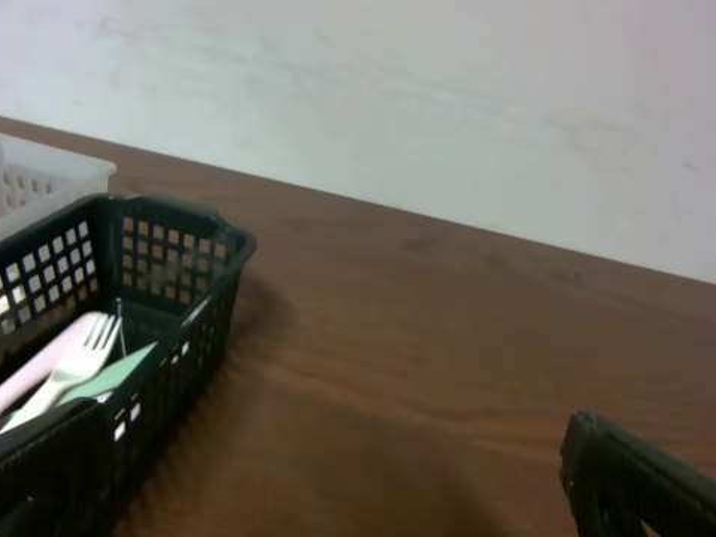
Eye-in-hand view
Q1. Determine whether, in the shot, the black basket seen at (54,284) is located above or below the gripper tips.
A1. above

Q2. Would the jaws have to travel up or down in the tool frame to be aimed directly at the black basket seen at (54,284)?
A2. down

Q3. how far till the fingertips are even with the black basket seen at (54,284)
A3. approx. 21.2 centimetres

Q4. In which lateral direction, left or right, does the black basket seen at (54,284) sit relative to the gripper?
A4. left

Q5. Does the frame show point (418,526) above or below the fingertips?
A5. below

